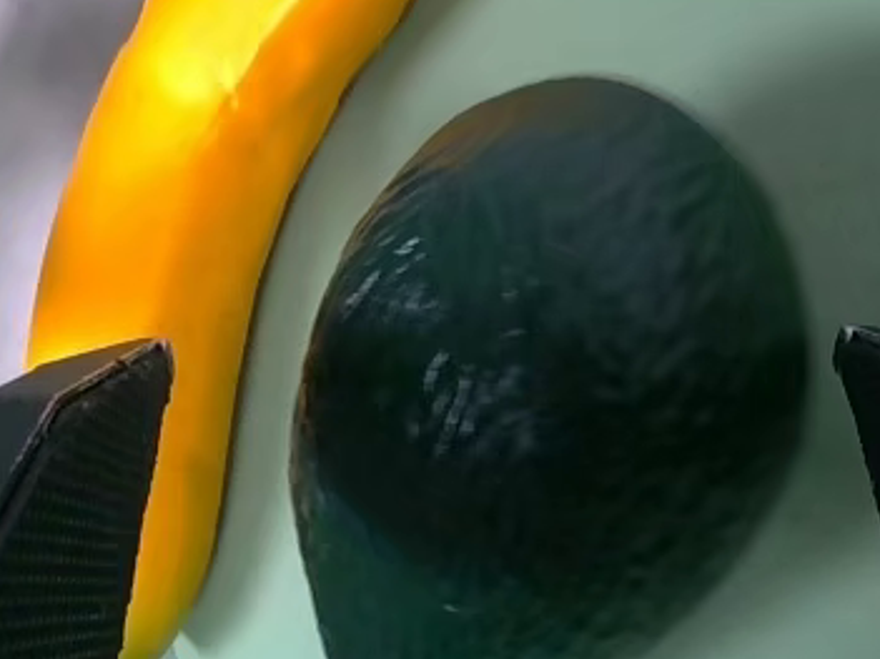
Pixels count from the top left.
**Question:** What's the actual width across the avocado at (557, 409)? (Unit: centimeters) Digits only.
**Answer:** 6.8

**Question:** What's the distance to the avocado at (557, 409) from the camera position? (Unit: centimeters) Digits only.
**Answer:** 9.3

